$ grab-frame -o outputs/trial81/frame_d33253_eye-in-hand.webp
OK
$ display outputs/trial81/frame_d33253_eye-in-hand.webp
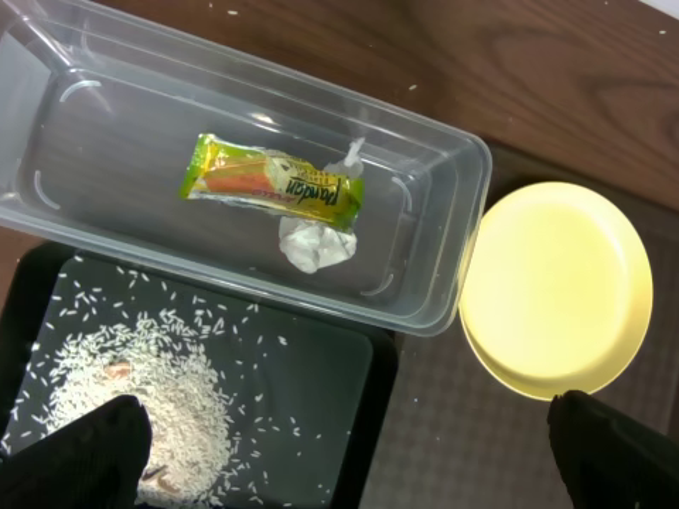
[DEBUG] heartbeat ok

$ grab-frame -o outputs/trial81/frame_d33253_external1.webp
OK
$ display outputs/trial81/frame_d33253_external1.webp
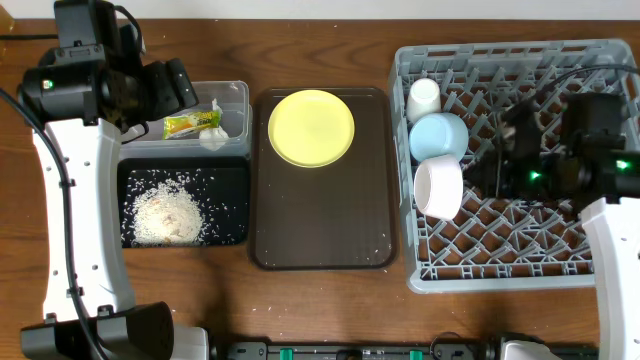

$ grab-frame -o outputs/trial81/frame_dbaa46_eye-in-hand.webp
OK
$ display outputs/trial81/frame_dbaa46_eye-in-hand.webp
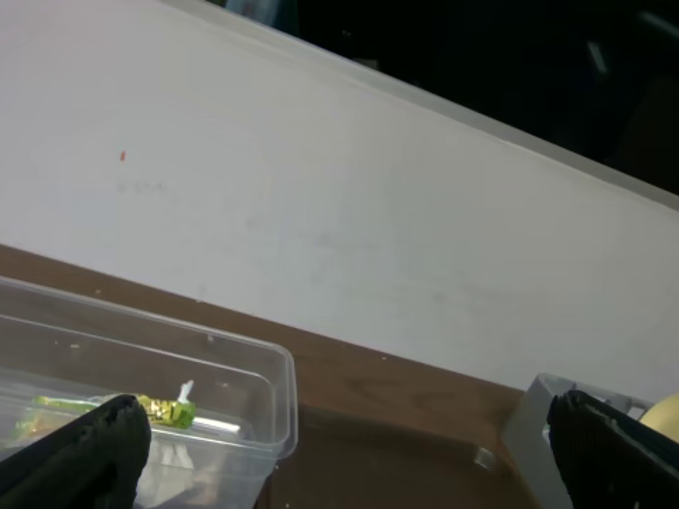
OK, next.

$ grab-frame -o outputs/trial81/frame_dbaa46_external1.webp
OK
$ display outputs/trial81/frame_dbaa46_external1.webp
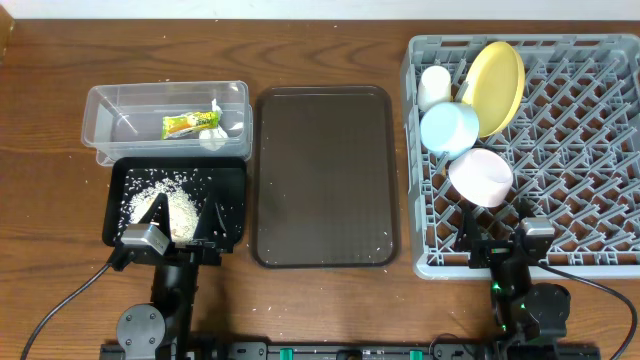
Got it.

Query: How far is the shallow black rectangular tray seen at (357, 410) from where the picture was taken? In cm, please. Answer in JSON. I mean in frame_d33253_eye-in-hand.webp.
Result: {"result_cm": 37.8}
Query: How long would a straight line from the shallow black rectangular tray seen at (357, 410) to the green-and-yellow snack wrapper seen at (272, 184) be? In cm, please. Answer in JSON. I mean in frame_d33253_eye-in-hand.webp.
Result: {"result_cm": 19.5}
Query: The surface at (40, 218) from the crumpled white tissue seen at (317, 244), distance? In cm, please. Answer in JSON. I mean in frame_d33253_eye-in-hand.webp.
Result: {"result_cm": 20.7}
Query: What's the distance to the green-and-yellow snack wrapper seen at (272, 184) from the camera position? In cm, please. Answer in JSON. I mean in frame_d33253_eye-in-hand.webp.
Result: {"result_cm": 33.8}
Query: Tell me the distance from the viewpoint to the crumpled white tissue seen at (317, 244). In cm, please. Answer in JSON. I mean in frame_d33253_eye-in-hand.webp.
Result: {"result_cm": 34.1}
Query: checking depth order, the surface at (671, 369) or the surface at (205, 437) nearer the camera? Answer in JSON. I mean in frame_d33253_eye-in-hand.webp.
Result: {"result": "surface at (205, 437)"}
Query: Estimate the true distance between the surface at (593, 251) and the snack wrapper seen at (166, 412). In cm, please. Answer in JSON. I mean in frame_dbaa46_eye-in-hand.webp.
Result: {"result_cm": 63.0}
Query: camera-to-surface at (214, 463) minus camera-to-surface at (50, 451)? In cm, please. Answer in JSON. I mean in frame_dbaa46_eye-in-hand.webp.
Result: {"result_cm": 23.4}
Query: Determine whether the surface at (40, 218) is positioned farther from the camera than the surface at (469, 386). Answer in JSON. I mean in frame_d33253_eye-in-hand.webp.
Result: {"result": false}
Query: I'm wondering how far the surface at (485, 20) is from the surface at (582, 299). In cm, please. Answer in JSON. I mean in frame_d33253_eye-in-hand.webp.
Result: {"result_cm": 26.9}
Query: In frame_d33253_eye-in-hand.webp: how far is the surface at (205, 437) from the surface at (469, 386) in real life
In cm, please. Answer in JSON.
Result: {"result_cm": 22.0}
